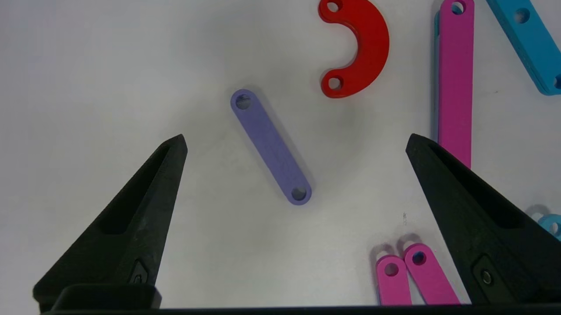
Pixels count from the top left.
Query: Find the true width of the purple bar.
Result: About 0.7 inches across.
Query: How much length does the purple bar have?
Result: Around 3.5 inches long.
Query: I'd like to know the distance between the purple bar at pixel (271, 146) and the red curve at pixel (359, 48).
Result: Best guess: 3.5 inches.
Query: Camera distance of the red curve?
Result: Roughly 7.4 inches from the viewpoint.
